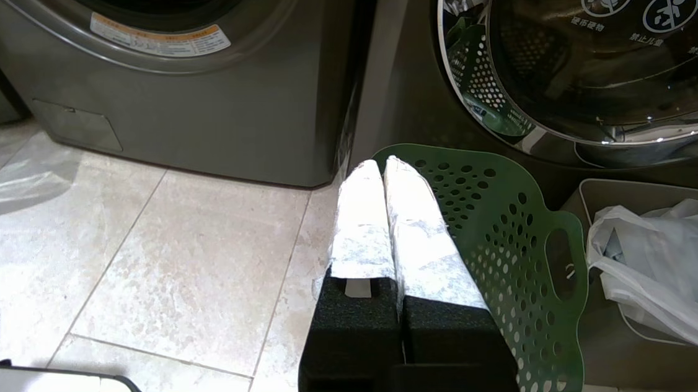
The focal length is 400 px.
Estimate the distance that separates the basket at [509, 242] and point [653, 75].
Approx. 12.5 in
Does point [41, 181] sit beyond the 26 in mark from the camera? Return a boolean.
True
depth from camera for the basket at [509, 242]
Approx. 27.0 in
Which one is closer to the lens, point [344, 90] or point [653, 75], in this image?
Point [653, 75]
